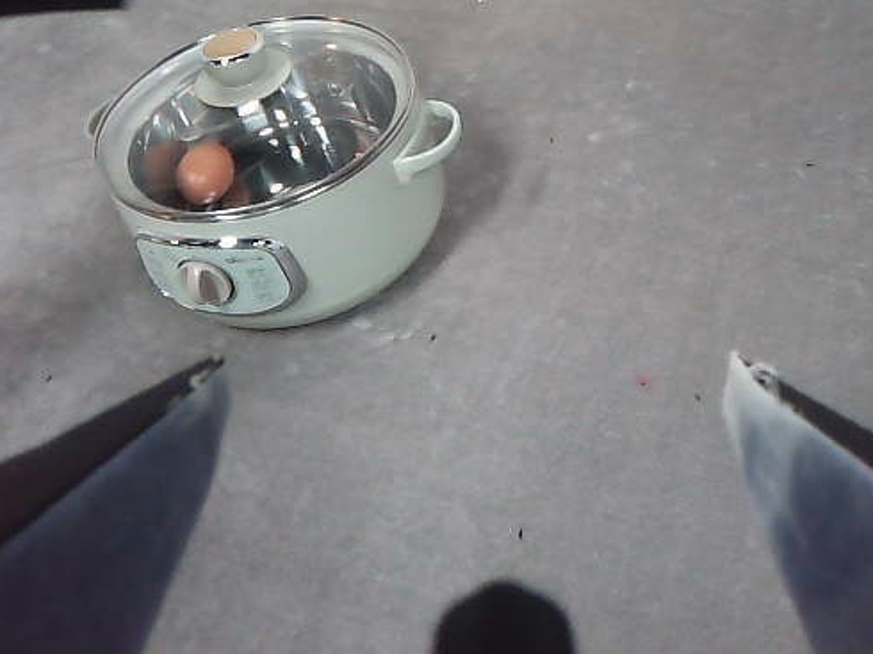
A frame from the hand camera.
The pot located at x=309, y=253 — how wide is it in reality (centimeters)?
23.3 cm
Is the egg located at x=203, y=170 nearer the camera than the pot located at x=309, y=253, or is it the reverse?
the pot
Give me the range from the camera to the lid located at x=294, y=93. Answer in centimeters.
66.1 cm
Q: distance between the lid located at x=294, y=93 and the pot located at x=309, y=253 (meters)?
0.176 m
